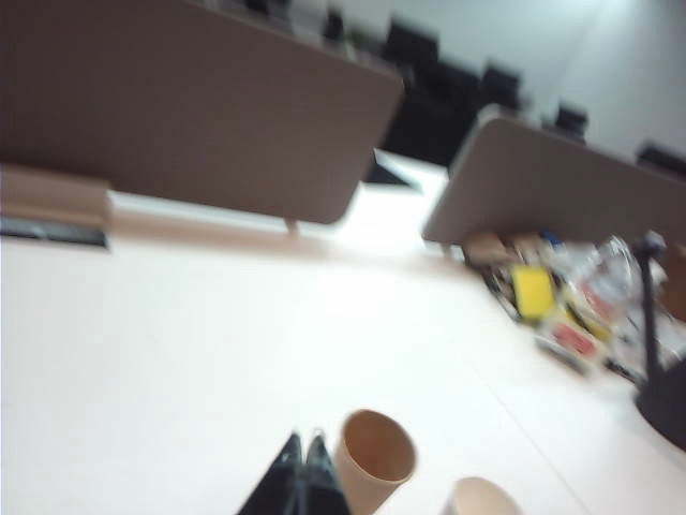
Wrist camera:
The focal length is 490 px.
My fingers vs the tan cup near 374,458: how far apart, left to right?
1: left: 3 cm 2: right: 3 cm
2: right: 3 cm
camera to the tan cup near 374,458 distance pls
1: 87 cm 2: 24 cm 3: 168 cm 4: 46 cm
4: 46 cm
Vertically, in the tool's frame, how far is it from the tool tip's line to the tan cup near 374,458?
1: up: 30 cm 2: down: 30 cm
2: down: 30 cm
